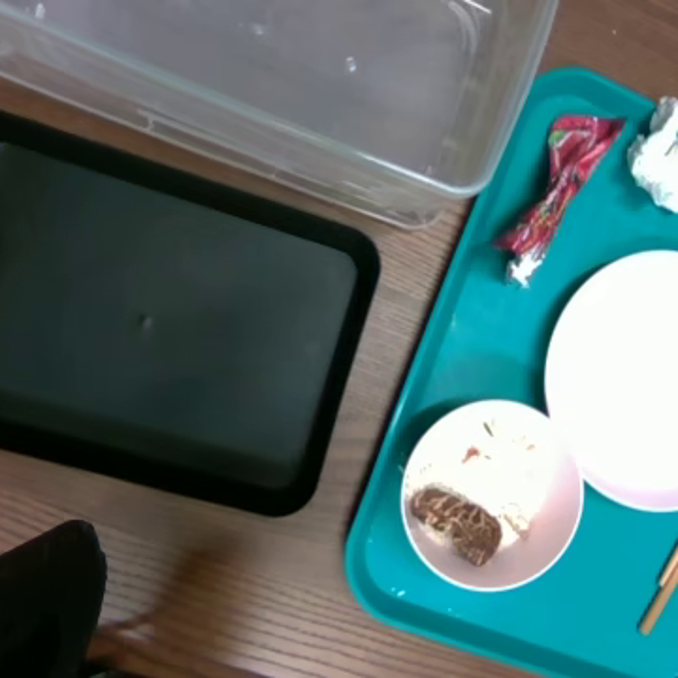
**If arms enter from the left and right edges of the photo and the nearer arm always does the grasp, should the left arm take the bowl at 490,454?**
no

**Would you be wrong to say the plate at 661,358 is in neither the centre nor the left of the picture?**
no

